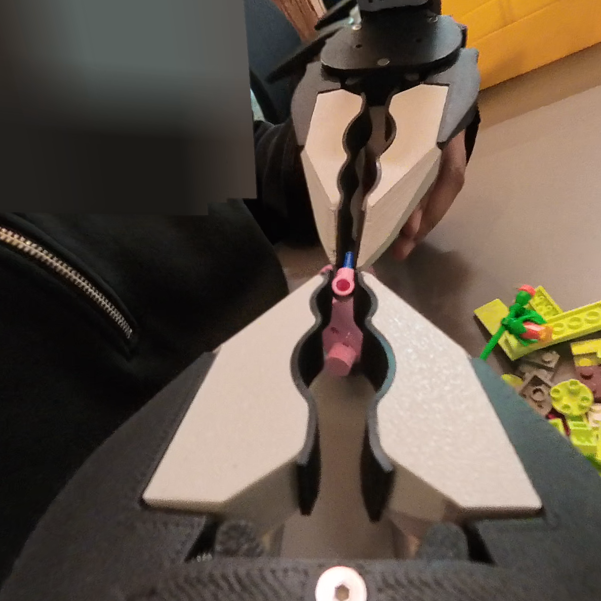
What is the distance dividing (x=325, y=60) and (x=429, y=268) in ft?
0.48

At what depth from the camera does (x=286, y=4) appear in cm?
169.7

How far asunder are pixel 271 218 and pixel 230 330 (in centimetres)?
15.8

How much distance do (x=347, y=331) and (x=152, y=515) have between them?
0.18m

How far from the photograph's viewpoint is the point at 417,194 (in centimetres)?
16.7

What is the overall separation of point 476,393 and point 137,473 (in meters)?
0.07

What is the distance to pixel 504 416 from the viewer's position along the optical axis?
0.244 ft

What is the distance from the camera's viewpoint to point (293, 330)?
10.3 centimetres

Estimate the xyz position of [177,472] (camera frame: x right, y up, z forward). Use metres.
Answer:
(-0.020, -0.029, 0.070)

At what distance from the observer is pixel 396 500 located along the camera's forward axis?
0.07 metres

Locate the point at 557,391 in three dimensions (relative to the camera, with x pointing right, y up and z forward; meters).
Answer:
(0.113, -0.040, 0.166)

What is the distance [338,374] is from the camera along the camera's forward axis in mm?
235

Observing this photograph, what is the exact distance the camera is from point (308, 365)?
0.336ft

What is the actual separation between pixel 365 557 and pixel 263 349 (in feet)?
0.45

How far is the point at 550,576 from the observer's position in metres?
0.05

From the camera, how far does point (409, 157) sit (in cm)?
16.8

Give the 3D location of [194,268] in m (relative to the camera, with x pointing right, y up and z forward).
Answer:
(-0.069, 0.021, 0.283)
